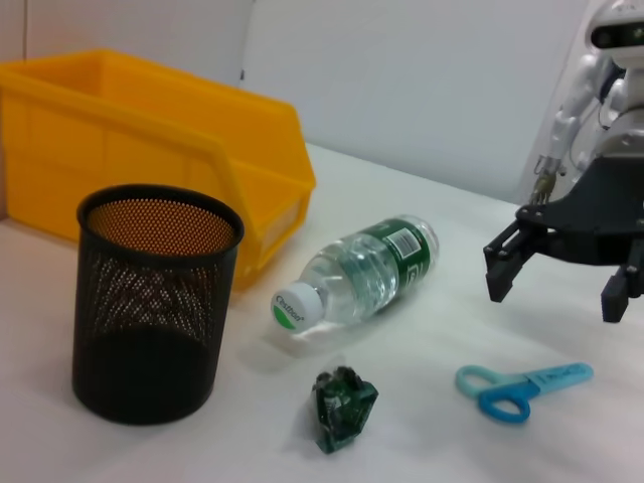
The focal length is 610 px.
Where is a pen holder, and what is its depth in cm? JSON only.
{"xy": [156, 303], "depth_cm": 29.8}
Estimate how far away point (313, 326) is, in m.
0.404
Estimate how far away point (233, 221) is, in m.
0.337
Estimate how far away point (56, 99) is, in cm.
42.1
